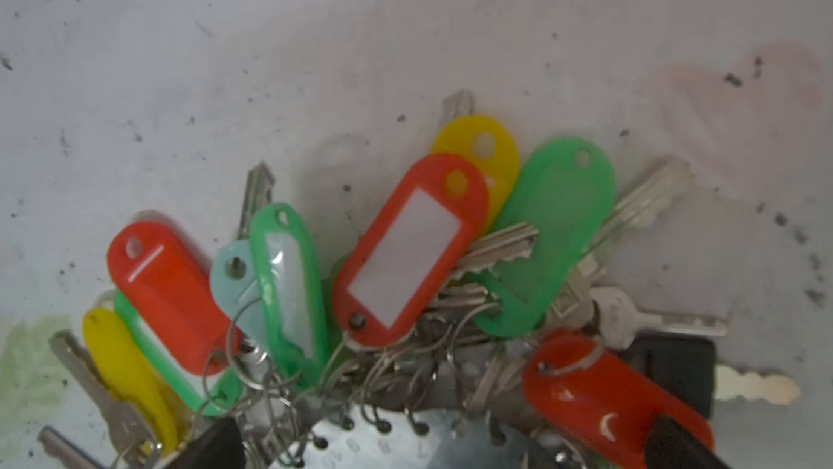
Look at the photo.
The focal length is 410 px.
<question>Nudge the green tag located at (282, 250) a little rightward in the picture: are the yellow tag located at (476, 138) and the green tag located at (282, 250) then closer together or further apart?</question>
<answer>closer together</answer>
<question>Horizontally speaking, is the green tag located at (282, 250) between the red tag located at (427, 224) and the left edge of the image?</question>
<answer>yes</answer>
